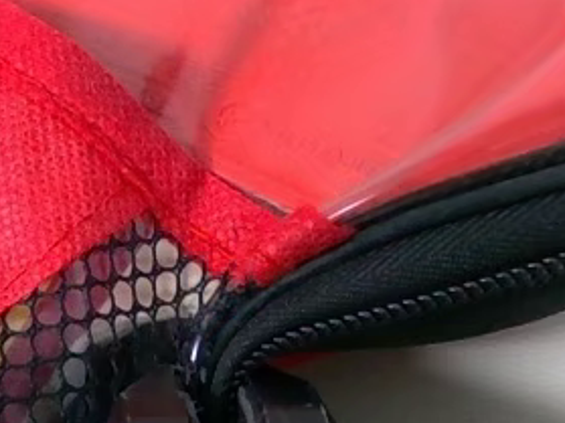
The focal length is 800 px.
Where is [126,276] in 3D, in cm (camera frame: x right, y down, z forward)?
(-1.8, 0.8, 9.4)

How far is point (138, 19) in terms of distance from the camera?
0.410ft

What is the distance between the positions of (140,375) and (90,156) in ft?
0.090

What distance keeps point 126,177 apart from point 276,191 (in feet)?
0.064

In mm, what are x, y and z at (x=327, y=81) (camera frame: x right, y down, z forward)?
(5, -16, 108)

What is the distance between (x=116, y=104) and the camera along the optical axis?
0.101 metres

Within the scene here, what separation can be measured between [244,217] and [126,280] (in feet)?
0.052

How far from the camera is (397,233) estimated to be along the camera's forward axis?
0.083 meters

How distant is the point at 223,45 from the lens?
0.115m

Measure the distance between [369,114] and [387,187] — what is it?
0.012 m

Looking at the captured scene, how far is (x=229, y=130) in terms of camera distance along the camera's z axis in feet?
0.360

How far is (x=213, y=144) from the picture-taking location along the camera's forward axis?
0.360 feet

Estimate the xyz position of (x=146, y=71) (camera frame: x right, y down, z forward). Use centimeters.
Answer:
(-2.0, -2.0, 11.7)

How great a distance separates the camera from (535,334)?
0.104 m

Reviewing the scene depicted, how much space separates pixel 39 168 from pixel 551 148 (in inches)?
2.21

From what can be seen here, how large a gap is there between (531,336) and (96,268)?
5.4 cm

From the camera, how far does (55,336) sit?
9.1cm

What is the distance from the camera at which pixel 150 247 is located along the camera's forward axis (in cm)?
9.6
